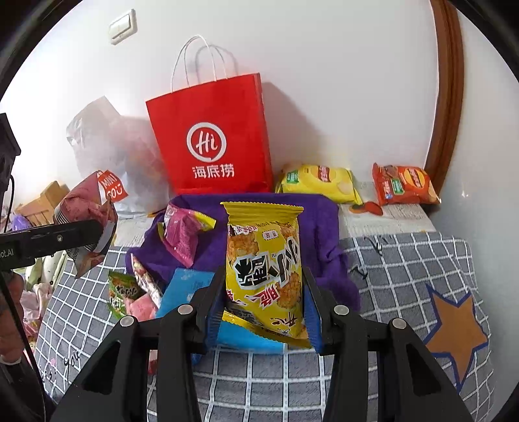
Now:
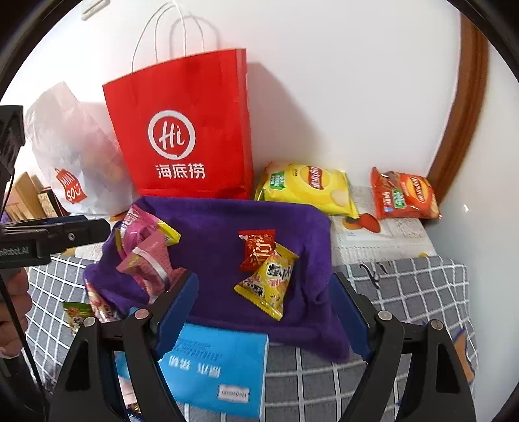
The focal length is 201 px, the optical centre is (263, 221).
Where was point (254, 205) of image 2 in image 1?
[274, 197]
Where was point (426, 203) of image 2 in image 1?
[423, 189]
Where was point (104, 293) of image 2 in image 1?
[148, 265]
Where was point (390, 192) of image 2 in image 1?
[389, 182]
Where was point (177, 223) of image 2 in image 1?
[212, 213]
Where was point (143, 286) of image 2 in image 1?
[183, 262]
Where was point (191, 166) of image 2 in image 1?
[223, 166]
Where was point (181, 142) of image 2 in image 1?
[214, 147]
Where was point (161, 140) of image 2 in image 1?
[197, 146]
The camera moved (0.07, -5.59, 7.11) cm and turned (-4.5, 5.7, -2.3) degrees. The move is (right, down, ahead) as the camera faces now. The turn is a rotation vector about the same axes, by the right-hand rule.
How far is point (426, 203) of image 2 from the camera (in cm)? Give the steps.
In image 1: (423, 189)
Lens distortion: too large to triangulate
Estimated depth: about 33.6 cm
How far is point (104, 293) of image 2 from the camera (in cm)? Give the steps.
In image 1: (148, 265)
Lens distortion: too large to triangulate
Estimated depth: about 19.5 cm
